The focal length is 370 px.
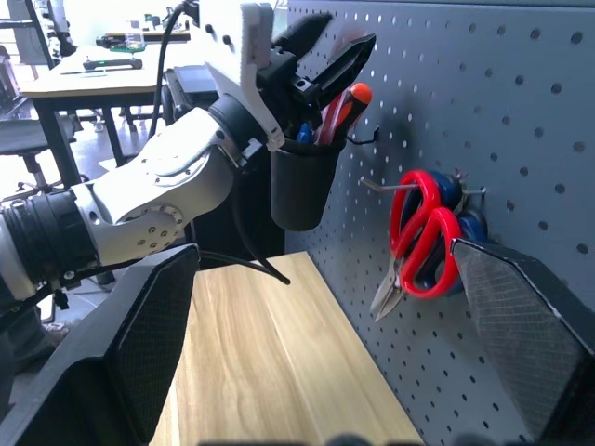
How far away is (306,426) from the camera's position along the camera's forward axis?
1.247 ft

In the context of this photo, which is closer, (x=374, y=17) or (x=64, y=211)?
(x=64, y=211)

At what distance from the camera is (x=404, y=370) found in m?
0.384

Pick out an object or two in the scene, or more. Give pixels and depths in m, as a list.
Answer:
- orange-handled screwdriver [352, 101]: 0.324 m
- black cup [303, 187]: 0.361 m

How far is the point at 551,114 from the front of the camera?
193 millimetres

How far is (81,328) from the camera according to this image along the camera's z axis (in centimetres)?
6.6

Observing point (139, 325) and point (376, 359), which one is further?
point (376, 359)

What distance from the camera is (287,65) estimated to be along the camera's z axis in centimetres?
25.4

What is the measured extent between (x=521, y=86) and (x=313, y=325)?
0.375 m

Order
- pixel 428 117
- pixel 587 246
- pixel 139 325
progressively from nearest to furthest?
pixel 139 325 < pixel 587 246 < pixel 428 117

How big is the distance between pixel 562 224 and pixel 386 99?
0.619 feet

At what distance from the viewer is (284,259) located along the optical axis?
2.046 feet

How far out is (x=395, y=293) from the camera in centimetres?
33.3

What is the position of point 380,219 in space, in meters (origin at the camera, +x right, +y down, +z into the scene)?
(0.090, -0.003, 0.379)

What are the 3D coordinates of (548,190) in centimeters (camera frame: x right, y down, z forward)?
(14.2, -1.8, 20.2)

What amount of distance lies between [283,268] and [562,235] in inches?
17.30

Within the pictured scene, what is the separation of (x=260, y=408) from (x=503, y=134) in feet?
1.149

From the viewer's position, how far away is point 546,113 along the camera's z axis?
196 mm
